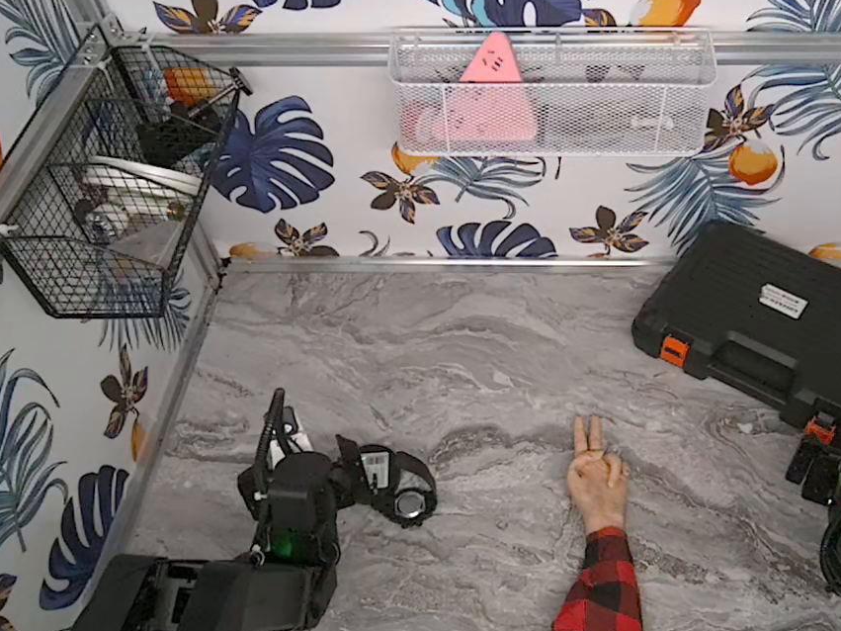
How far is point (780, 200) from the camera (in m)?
1.191
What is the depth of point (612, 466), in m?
0.959
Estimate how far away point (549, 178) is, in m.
1.150
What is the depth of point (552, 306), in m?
1.191
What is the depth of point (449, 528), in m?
0.946
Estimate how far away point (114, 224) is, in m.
0.854
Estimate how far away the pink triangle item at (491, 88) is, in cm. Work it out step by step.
Actual span ≈ 12.9 cm
Edge pixels: (491, 34), (491, 141)
Span in pixels = 141 - 34 = 107 px
Focal length ≈ 740 px
Depth = focal length · actual span / span in pixels = 740 · 12.9 / 107 = 89.2 cm
